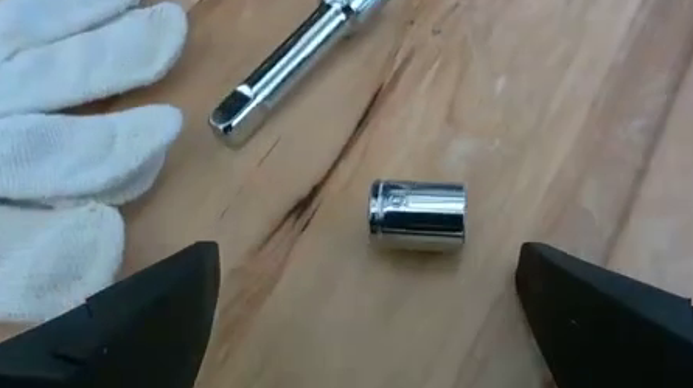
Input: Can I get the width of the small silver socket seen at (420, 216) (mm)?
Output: 21
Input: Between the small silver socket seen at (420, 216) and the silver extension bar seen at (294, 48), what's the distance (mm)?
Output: 65
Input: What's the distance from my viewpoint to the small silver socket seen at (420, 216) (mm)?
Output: 111
